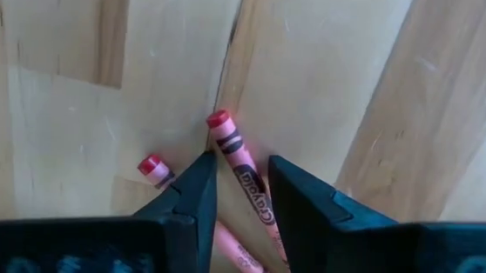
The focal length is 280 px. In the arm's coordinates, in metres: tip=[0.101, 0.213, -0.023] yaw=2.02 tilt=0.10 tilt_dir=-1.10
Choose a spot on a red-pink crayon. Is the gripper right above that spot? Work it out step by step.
Red-pink crayon: at (244, 171)
Where the gripper would land: (249, 165)
Offset right in the picture ~ -0.002 m
Offset up in the picture ~ 0.004 m
Picture right, in the arm's axes = (cos(yaw), sin(yaw)) = (cos(2.02), sin(2.02)) = (-0.434, 0.901)
Picture up, in the arm's axes = (-sin(yaw), cos(yaw)) = (-0.901, -0.434)
Move = offset right * picture right + offset up * picture up = -0.002 * (-0.434, 0.901) + 0.004 * (-0.901, -0.434) = (-0.003, -0.004) m
New position = tip + move = (0.101, 0.213) + (-0.003, -0.004) = (0.098, 0.209) m
Distance to move = sqrt((-0.003)**2 + (-0.004)**2) = 0.005 m
Lined up (within 0.02 m)? 0.005 < 0.02, so yes
